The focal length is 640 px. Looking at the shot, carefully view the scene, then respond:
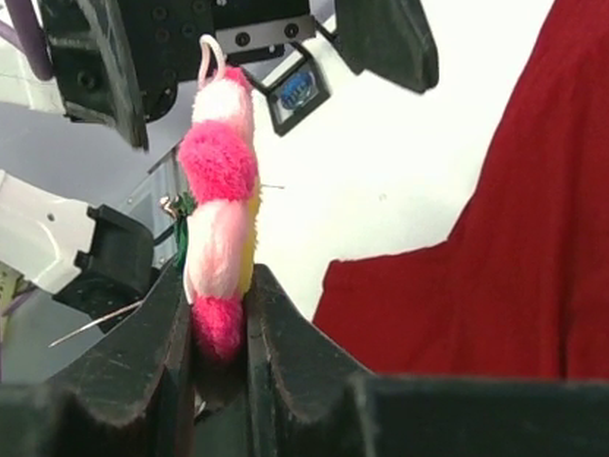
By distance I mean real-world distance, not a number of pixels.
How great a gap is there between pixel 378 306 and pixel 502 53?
0.223m

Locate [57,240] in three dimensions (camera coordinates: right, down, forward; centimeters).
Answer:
(-19.2, 1.0, 47.6)

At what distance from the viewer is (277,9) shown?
249mm

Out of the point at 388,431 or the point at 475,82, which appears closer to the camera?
the point at 388,431

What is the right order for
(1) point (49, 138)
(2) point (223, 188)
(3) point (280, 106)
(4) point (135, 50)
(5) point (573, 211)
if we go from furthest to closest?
(1) point (49, 138)
(3) point (280, 106)
(5) point (573, 211)
(4) point (135, 50)
(2) point (223, 188)

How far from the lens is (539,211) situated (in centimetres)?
41.0

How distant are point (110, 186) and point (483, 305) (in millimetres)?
571

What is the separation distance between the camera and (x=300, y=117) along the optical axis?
0.653 metres

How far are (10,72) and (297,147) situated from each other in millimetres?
343

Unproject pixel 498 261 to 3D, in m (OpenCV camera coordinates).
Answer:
(0.120, 0.020, 0.415)

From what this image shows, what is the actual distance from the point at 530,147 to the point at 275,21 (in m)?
0.246

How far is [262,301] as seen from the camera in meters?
0.113

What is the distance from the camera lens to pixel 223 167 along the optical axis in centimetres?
11.1

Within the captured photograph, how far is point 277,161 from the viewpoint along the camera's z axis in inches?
25.61

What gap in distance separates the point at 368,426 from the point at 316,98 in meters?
0.627

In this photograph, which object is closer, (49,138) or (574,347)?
(574,347)

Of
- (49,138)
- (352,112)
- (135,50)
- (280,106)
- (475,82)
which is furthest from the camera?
(49,138)

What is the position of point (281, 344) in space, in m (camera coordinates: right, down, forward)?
(-0.004, 0.017, 0.093)

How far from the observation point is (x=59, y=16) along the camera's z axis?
8.24 inches

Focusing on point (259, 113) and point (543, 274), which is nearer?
point (543, 274)

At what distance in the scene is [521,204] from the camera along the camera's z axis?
16.61 inches

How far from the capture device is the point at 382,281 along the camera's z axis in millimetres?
473

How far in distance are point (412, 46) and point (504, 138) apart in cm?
29.2
